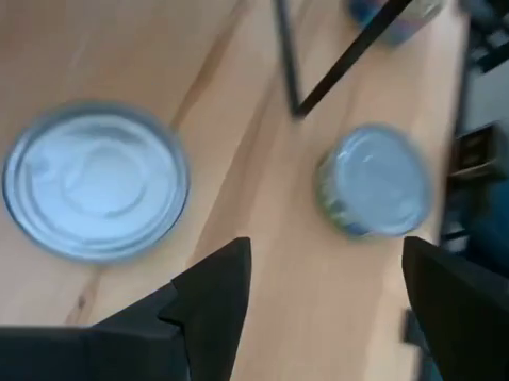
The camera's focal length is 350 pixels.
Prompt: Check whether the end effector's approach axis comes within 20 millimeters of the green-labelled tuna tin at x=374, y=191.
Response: No

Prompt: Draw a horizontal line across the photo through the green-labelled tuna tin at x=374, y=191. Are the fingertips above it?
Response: No

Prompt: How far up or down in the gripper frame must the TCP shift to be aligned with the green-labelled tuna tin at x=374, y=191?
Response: 3 centimeters down

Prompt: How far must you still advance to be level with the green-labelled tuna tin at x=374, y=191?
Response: ~14 centimeters

